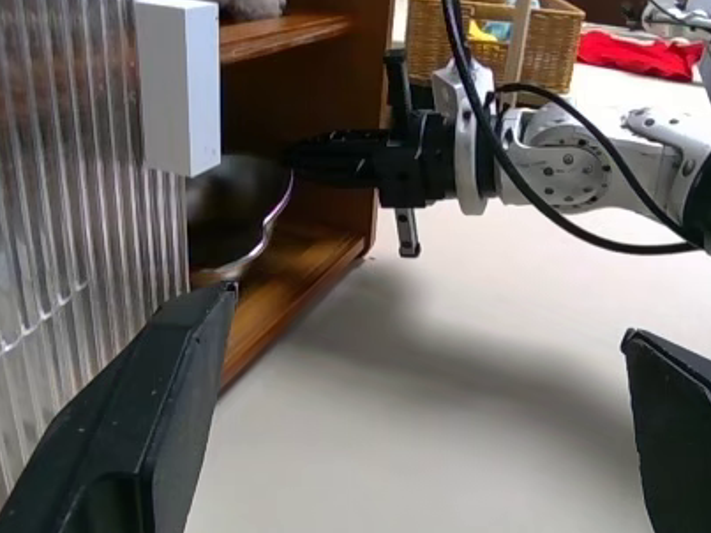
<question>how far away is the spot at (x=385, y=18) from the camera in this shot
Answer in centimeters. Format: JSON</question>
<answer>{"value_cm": 40.6}</answer>
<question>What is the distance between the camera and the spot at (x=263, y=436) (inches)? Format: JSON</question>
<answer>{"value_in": 13.0}</answer>
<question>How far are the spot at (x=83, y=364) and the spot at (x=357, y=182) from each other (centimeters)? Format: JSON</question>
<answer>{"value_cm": 22.1}</answer>
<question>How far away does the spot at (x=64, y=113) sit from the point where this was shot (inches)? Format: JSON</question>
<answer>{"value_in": 7.5}</answer>
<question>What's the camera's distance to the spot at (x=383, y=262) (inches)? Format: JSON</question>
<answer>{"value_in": 19.3}</answer>
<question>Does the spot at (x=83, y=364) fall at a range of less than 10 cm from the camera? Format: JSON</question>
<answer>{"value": false}</answer>
